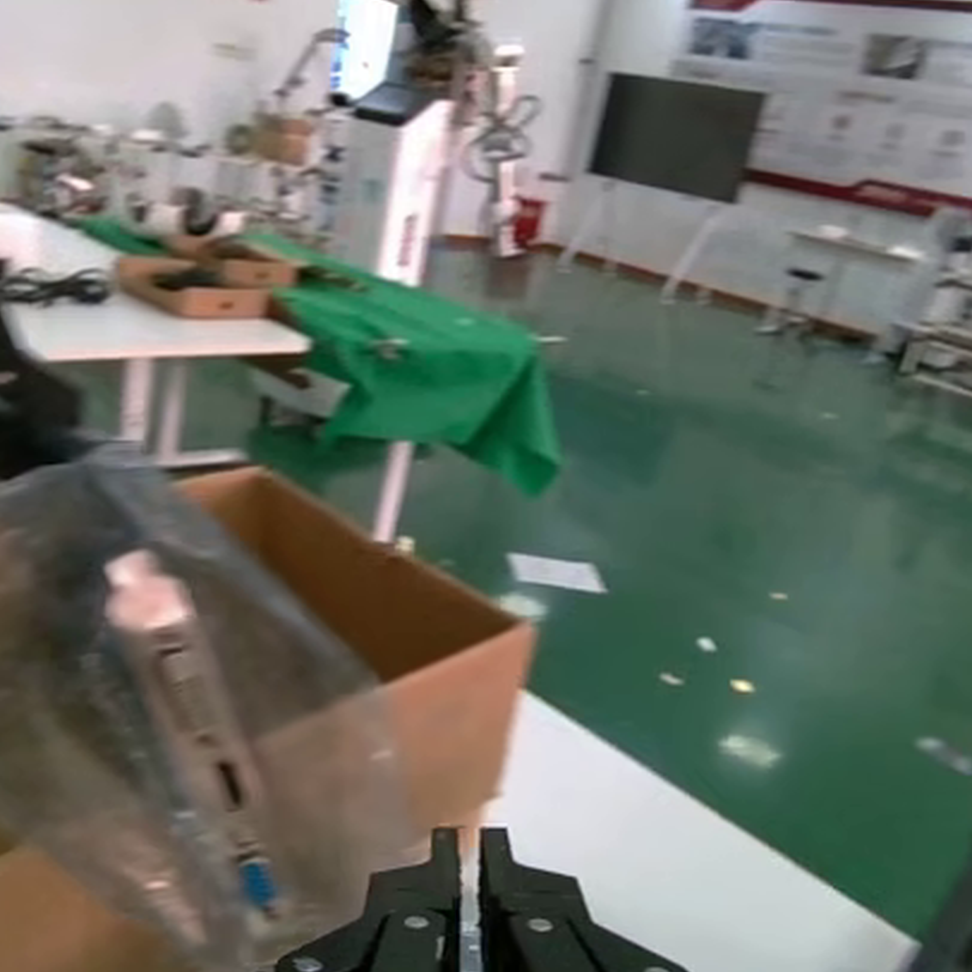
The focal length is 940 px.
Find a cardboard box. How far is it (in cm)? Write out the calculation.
Pixel: (137, 274)
Endpoints: (118, 266), (266, 315)
Apparent size = √((266 − 118)² + (315 − 266)²) = 156 px
True size ≈ 28.9 cm
Depth = focal length × true size / apparent size = 940 × 28.9 / 156 = 174.1 cm
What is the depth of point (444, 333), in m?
1.932
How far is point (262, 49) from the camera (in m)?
6.455
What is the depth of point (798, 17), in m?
6.272
